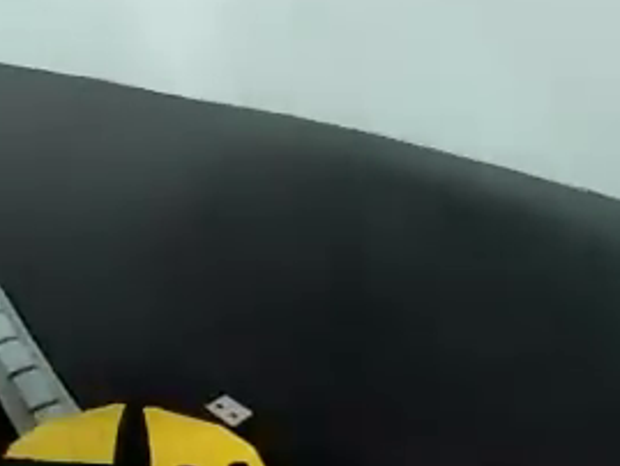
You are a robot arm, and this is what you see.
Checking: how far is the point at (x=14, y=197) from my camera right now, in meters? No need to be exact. 0.23 meters
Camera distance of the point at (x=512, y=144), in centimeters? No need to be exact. 35 centimeters
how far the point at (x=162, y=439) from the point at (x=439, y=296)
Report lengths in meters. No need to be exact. 0.14 meters
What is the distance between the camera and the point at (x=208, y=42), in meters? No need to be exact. 0.42 meters
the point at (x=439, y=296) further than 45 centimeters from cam no
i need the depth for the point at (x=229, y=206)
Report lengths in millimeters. 254 millimeters
